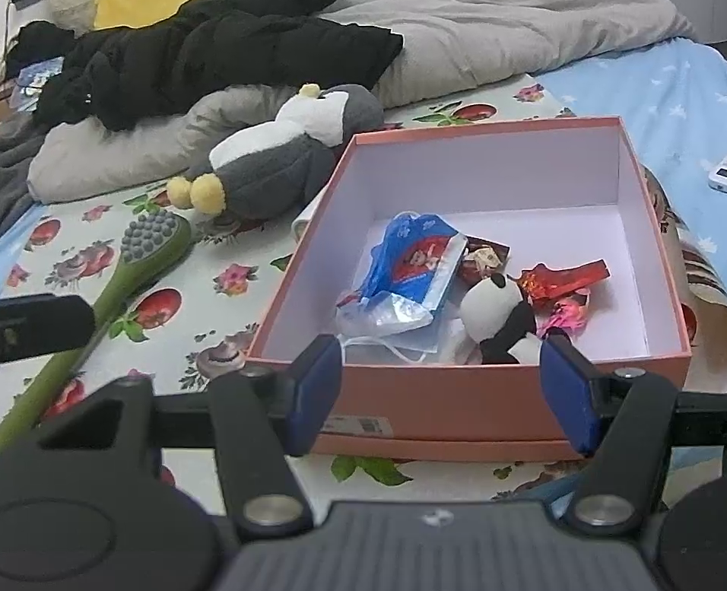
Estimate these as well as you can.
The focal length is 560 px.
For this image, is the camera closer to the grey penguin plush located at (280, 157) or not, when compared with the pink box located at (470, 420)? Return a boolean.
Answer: False
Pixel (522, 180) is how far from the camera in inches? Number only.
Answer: 24.6
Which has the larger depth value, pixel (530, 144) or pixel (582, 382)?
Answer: pixel (530, 144)
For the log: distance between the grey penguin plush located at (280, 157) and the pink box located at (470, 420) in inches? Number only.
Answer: 17.3
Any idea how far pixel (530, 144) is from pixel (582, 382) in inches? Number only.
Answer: 21.3
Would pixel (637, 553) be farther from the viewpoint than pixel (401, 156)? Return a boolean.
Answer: False
